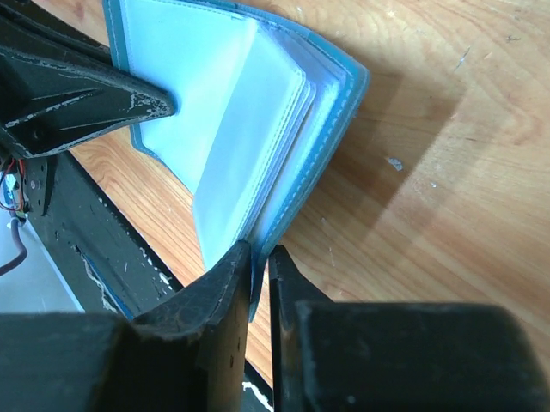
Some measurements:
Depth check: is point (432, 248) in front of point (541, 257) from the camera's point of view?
No.
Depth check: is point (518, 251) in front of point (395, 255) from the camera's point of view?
Yes.
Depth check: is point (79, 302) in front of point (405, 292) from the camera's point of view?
No.
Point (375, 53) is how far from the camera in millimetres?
136
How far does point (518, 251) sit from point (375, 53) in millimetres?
84
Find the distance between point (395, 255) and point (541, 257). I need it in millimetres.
46
